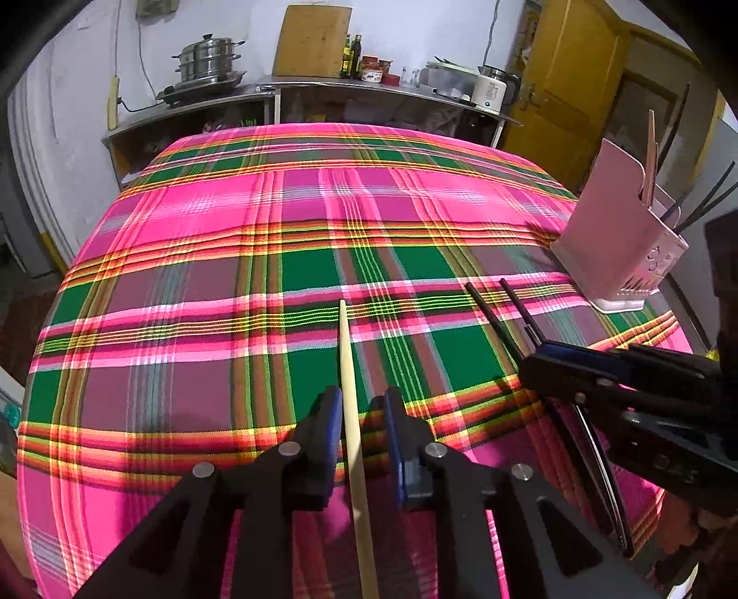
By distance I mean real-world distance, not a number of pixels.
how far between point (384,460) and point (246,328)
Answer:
roughly 3.8 inches
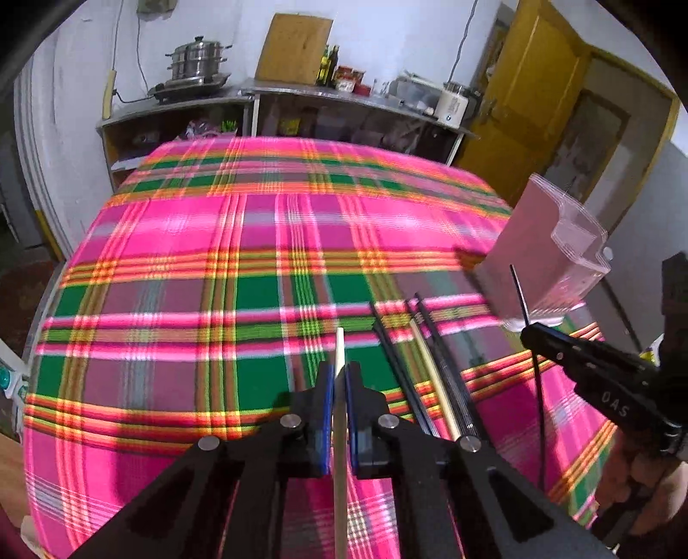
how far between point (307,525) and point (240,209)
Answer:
roughly 11.7 inches
